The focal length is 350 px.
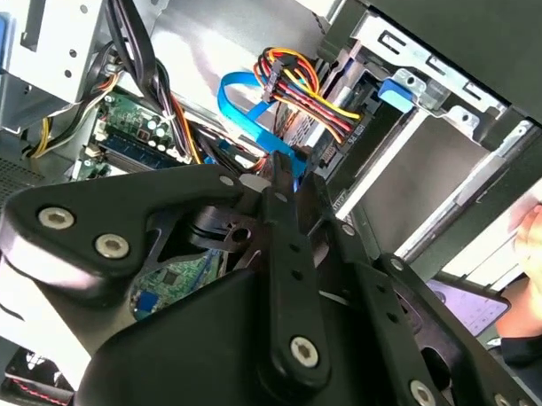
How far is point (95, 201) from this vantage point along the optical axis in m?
0.080

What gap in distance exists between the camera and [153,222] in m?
0.092

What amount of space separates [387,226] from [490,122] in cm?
11.8

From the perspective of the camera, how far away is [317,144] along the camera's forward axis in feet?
0.643

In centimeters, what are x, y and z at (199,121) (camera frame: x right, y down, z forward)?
(-6.8, -7.8, 33.4)

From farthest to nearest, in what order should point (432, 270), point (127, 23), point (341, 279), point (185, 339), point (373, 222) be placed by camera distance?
point (373, 222) → point (432, 270) → point (127, 23) → point (341, 279) → point (185, 339)

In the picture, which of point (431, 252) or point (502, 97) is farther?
point (431, 252)

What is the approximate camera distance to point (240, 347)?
0.071 metres

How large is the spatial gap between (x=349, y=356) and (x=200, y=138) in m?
0.230

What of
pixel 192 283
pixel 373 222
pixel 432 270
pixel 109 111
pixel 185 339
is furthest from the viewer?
pixel 192 283

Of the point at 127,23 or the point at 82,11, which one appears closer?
the point at 82,11

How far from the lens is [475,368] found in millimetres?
89

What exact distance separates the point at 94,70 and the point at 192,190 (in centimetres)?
18.6

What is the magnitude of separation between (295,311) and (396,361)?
0.077ft

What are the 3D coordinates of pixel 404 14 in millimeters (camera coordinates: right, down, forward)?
(53, -74, 138)

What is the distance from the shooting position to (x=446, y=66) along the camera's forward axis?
15.2cm

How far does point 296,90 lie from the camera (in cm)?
17.3

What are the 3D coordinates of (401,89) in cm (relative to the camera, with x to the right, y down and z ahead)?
(6.3, -5.5, 17.0)

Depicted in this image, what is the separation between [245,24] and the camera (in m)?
0.295

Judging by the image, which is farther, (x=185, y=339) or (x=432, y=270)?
(x=432, y=270)

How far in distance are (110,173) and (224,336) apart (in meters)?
0.324

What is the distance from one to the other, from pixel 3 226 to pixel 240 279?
0.168 feet

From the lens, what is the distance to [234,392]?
6.2cm
